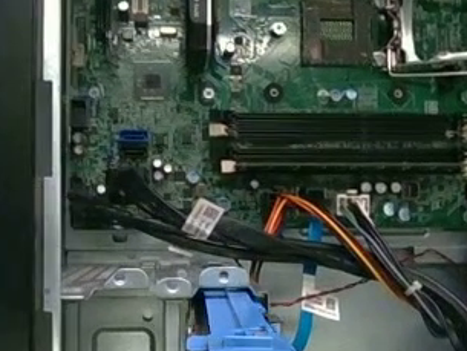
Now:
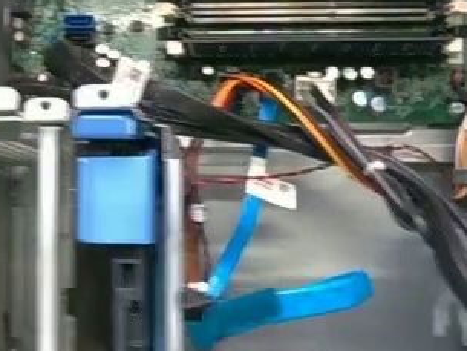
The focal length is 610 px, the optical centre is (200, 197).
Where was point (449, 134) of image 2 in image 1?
[462, 236]
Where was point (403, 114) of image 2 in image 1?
[424, 221]
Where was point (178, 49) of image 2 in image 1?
[230, 168]
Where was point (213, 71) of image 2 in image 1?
[259, 184]
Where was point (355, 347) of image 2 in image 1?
out of view
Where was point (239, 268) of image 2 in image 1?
out of view
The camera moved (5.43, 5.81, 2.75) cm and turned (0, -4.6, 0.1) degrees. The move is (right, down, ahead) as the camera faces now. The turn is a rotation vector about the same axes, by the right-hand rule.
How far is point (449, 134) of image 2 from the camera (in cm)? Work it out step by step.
In image 1: (462, 236)
Lens distortion: small
Without the rotation = (462, 236) rotated by (0, 4.6, -0.1) degrees = (522, 237)
Shift in y = 237 - 134 = 103 px
Pixels from centre = 237 - 197 = 40 px
Depth = (focal length * move down - pixels from centre * move ahead) / shift = (610 * 5.81 - 40 * 2.75) / 103 = (3544.1 - 110) / 103 = 3434.1 / 103 = 33.3 cm
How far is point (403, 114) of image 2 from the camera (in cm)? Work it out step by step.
In image 1: (424, 221)
Lens distortion: small
Without the rotation = (424, 221) rotated by (0, 4.6, -0.1) degrees = (481, 221)
Shift in y = 221 - 114 = 107 px
Pixels from centre = 221 - 197 = 24 px
Depth = (focal length * move down - pixels from centre * move ahead) / shift = (610 * 5.81 - 24 * 2.75) / 107 = (3544.1 - 66) / 107 = 3478.1 / 107 = 32.5 cm
